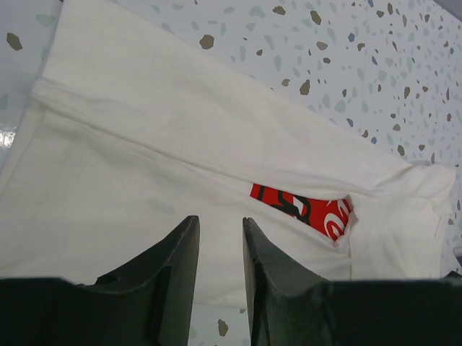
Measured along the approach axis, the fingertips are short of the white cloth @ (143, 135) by 125 mm.
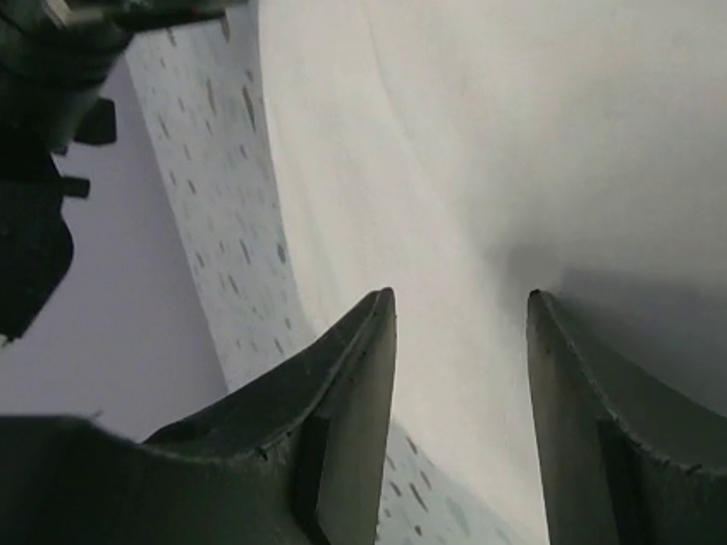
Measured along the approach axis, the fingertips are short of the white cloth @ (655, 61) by 15 mm.
